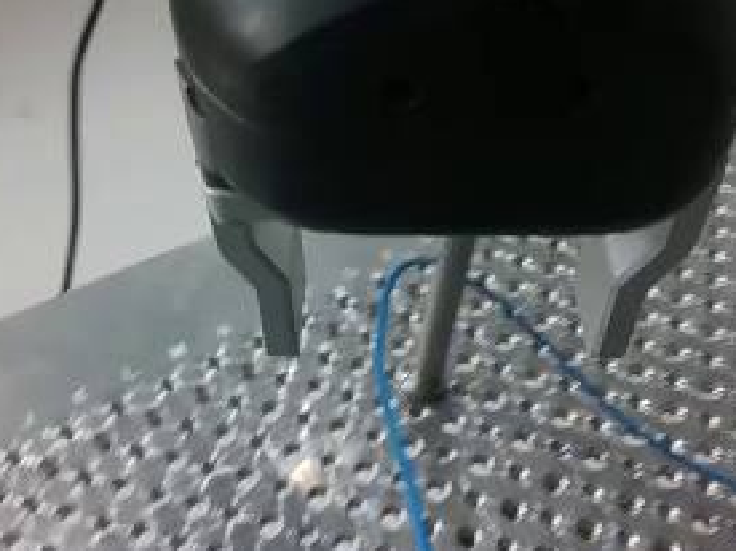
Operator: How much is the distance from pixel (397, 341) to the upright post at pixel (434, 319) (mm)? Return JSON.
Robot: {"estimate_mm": 58}
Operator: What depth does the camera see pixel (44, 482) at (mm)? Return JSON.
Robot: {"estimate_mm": 301}
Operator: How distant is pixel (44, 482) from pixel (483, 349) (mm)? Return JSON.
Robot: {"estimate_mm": 177}
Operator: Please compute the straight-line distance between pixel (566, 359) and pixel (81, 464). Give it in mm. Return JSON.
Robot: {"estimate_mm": 196}
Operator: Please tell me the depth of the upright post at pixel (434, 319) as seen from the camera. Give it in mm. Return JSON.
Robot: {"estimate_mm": 284}
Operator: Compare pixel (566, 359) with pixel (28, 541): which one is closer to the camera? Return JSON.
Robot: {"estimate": "pixel (28, 541)"}
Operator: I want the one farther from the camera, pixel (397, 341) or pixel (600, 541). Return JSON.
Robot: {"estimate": "pixel (397, 341)"}
